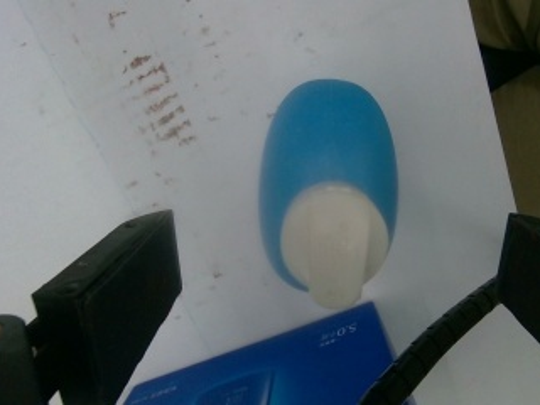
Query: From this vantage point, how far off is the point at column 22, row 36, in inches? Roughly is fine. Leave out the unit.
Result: 11
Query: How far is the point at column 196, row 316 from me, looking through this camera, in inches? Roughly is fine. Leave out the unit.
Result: 13
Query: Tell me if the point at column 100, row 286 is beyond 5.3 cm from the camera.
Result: yes
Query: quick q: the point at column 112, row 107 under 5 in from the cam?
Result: no
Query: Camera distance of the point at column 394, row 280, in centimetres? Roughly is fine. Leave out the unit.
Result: 32
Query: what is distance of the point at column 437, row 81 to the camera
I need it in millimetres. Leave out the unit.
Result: 269
